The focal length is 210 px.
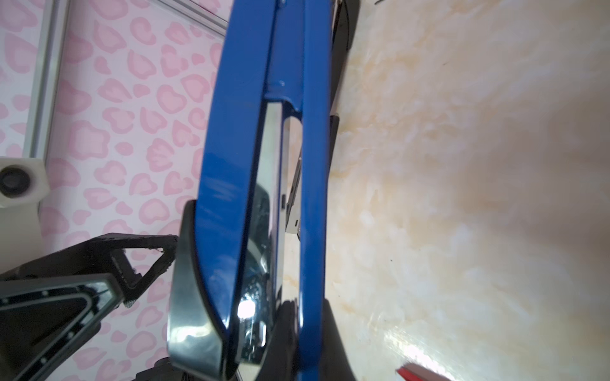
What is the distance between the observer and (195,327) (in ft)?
0.24

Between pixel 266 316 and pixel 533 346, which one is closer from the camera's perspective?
pixel 266 316

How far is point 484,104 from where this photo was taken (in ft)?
0.46

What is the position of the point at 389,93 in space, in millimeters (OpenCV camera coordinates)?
(82, -86, 201)

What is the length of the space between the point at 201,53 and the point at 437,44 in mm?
669

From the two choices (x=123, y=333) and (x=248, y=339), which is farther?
(x=123, y=333)

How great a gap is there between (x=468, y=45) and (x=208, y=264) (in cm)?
20.8

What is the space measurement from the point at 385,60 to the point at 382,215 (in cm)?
14.2

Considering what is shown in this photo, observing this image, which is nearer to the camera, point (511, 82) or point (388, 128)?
point (511, 82)

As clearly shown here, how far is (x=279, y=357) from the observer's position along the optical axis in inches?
2.48

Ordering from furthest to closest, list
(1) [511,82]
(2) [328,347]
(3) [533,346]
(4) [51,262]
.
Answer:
(4) [51,262], (1) [511,82], (3) [533,346], (2) [328,347]

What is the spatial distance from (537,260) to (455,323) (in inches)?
2.29

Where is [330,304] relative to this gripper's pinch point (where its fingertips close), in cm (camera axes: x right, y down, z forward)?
(3.0, 6.3, 13.5)

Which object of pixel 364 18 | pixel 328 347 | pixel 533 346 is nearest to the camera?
pixel 328 347

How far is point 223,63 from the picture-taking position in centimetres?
7.5

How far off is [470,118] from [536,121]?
32 mm

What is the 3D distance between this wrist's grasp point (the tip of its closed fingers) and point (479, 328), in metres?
0.12

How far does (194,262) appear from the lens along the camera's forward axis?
75mm

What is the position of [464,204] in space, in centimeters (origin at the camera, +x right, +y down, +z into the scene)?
(10.7, 0.8, 14.2)

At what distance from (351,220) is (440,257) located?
3.41 inches

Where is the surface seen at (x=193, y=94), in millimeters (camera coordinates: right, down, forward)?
(-324, -268, 628)

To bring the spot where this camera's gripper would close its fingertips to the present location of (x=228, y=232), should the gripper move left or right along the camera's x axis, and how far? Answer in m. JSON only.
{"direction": "left", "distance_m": 0.025}

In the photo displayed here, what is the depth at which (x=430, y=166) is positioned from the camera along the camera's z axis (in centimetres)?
16.3

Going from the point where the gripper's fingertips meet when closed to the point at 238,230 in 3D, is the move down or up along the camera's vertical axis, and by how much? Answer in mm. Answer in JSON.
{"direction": "up", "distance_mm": 38}

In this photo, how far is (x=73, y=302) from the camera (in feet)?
0.40

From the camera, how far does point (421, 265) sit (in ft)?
0.52

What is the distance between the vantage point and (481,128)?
13.9cm
